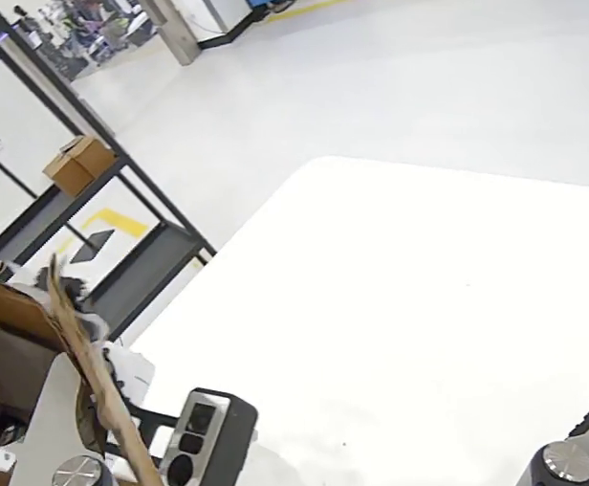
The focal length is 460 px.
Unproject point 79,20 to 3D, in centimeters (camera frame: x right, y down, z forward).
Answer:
(-214.7, -215.7, 512.6)

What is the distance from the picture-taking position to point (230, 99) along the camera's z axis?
355.1 centimetres

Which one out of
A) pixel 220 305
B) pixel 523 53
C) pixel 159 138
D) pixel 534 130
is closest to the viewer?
pixel 220 305

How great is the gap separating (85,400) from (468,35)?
8.618ft

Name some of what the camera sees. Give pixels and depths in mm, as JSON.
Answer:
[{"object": "table", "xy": [472, 260], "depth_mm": 425}]

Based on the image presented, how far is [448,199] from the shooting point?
1.655 feet

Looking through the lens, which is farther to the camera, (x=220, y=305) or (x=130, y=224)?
(x=130, y=224)

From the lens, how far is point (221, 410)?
0.240 meters

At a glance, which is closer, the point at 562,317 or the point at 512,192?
the point at 562,317

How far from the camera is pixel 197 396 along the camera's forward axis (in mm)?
253

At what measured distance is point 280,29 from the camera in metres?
4.217

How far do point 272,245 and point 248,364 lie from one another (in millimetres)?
189

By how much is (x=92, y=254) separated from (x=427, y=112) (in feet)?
6.868

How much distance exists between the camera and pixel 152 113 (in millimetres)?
4389

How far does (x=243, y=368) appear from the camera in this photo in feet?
1.625

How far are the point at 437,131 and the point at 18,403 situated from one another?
192.6cm

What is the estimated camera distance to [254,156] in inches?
104.45

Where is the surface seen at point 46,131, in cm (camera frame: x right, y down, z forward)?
(-205.9, -87.4, 415.2)
